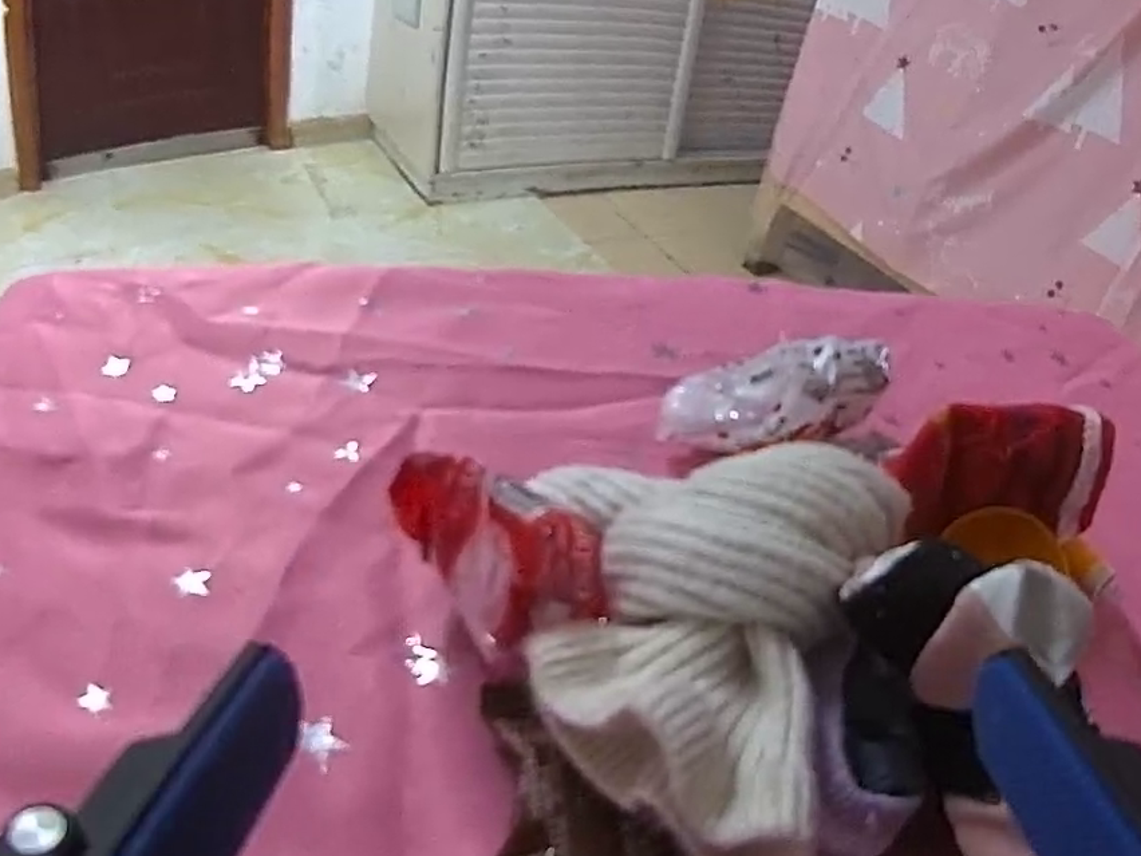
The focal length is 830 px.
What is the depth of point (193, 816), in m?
0.07
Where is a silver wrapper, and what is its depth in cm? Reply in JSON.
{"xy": [772, 394], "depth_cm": 24.3}
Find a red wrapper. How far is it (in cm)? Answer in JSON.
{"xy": [490, 541], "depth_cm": 16.1}
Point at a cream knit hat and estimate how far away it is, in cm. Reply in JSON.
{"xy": [731, 635], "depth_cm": 14.9}
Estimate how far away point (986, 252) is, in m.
1.56
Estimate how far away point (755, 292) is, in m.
0.37
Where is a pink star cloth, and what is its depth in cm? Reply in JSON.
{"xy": [115, 555], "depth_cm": 19.3}
